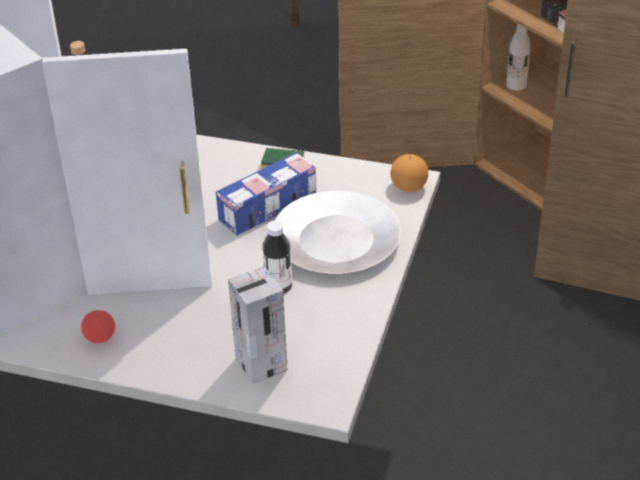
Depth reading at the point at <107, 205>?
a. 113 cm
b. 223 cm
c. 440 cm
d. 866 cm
b
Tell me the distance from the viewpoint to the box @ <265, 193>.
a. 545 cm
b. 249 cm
b
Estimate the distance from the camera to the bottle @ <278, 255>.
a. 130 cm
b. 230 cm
b
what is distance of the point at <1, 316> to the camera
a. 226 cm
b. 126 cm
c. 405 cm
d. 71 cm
a
